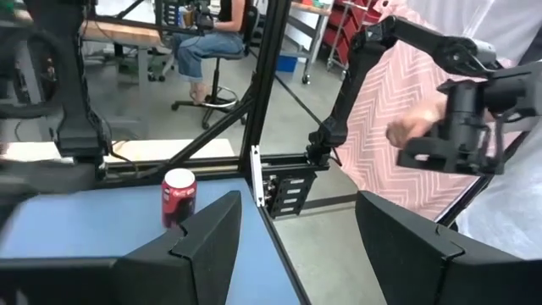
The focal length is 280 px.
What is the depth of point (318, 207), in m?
1.988
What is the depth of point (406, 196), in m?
2.015
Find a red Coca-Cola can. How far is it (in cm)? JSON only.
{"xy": [179, 187], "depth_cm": 51.6}
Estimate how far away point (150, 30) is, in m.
1.819
